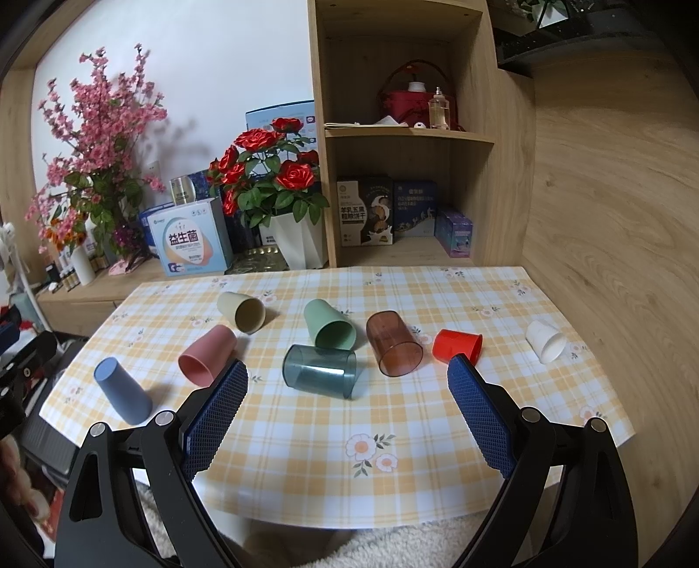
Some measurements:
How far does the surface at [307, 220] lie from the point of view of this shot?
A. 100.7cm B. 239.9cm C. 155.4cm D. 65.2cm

D

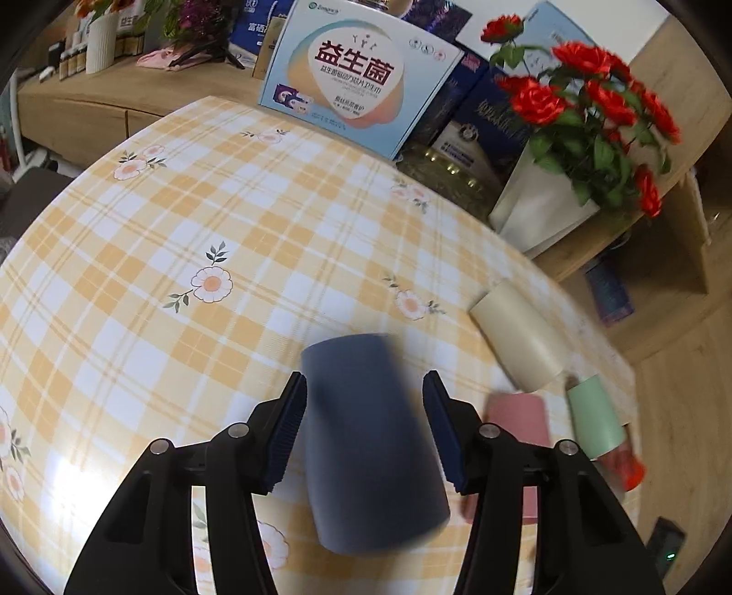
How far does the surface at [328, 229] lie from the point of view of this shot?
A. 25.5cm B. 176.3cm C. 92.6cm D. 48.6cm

A

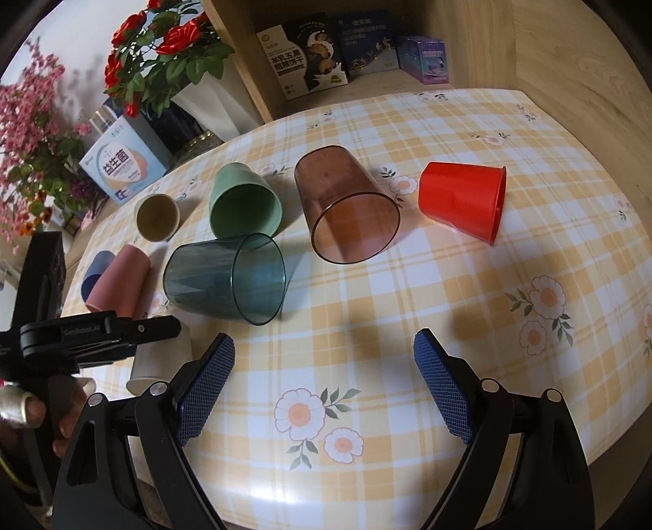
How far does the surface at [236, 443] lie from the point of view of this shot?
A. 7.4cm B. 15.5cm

B

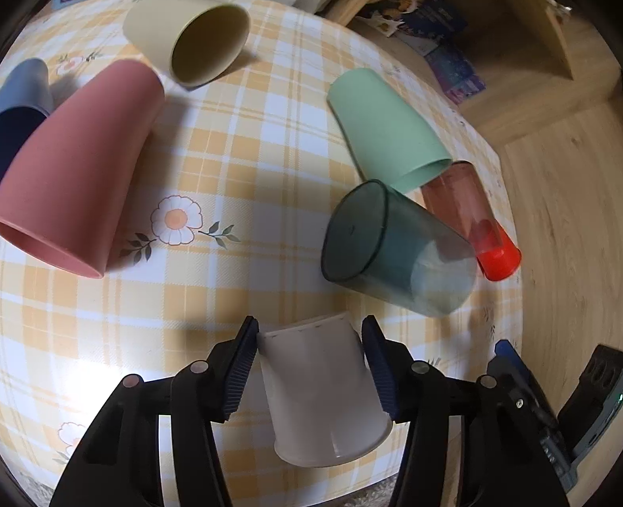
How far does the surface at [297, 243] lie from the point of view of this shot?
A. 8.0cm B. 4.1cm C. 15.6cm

C

